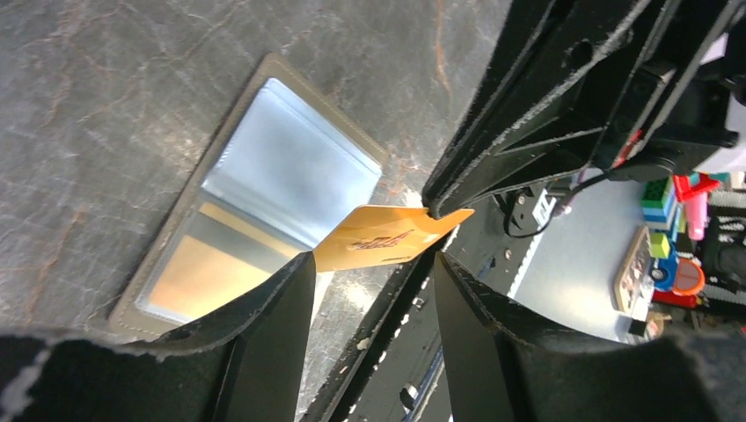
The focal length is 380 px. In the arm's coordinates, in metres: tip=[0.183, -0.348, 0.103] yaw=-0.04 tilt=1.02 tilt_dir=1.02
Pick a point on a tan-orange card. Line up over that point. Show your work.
Tan-orange card: at (384, 235)
Spot straight below the gripper: (344, 253)
Gap right in the image ≈ 0.016 m
Gap up in the image ≈ 0.008 m
Image right, in the arm's axes = (cos(yaw), sin(yaw)) = (cos(-0.04), sin(-0.04)) = (0.999, -0.040)
Image up, in the arm's axes = (-sin(yaw), cos(yaw)) = (0.040, 0.999)
Move = gap right · image right + gap up · image up = 0.016 · (0.999, -0.040) + 0.008 · (0.040, 0.999) = (0.016, 0.007) m
Target = tip + move = (0.183, -0.348) + (0.016, 0.007) = (0.199, -0.341) m
Distance to move = √(0.016² + 0.007²) = 0.017 m
Already lined up (within 0.02 m)? 0.017 < 0.02, so yes
